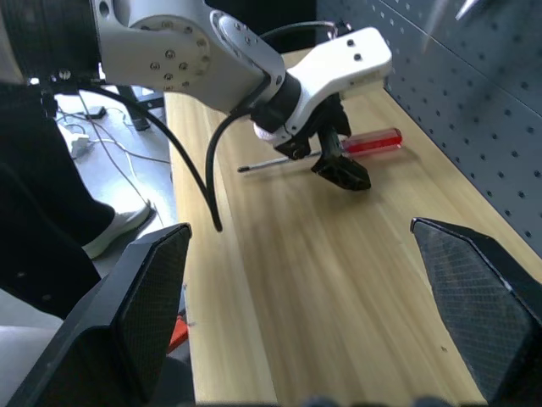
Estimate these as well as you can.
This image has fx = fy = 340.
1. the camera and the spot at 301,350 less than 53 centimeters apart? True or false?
true
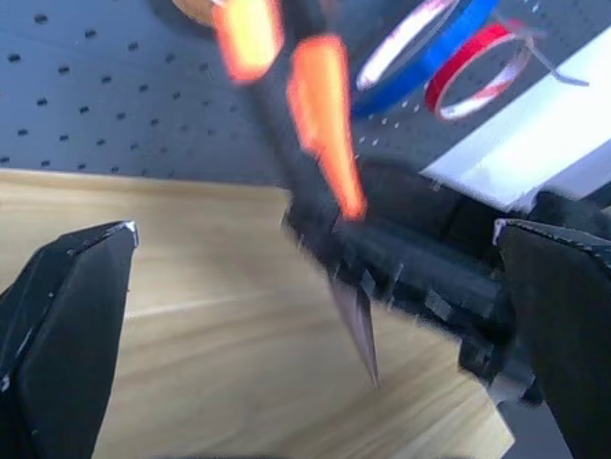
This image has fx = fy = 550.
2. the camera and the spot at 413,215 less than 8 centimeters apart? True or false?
false
